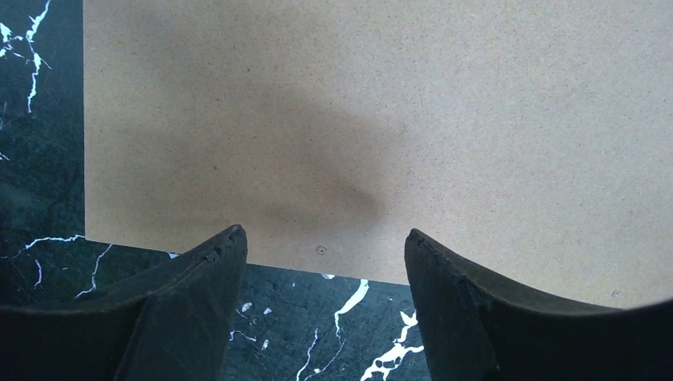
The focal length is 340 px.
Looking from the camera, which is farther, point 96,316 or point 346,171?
point 346,171

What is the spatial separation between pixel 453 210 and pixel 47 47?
0.20 m

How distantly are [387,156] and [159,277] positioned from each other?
11.3cm

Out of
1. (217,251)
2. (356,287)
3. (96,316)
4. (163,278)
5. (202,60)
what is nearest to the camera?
(96,316)

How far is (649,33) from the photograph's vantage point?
0.510 ft

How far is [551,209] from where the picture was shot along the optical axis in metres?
0.18

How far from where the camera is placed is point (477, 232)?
183mm

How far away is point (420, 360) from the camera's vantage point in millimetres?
212

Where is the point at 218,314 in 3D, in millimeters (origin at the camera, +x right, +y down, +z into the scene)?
(-38, 41, 115)

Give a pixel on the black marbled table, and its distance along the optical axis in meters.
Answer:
(48,199), 0.160 meters

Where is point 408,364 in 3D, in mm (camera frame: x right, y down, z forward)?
(48, 106, 212)

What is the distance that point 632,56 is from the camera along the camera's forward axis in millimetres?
158

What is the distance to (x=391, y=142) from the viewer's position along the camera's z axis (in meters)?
0.16

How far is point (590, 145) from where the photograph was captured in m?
0.17

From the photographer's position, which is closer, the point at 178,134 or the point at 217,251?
the point at 217,251

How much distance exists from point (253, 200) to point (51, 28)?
0.11 meters

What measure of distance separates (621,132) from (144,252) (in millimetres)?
249

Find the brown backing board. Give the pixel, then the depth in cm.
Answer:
[398,119], 16.0 cm

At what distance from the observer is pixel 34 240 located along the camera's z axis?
0.547ft
